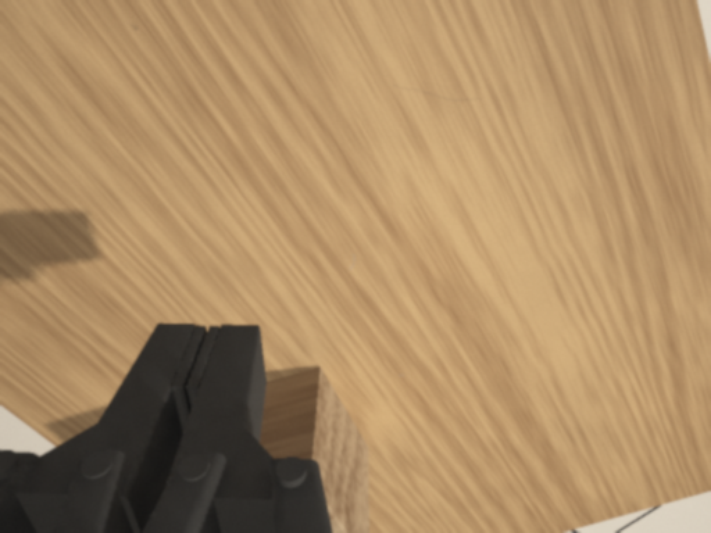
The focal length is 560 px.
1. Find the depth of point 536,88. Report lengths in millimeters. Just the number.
154
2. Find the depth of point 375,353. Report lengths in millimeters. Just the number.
210
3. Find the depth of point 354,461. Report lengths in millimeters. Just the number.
216
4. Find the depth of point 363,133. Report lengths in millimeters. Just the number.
162
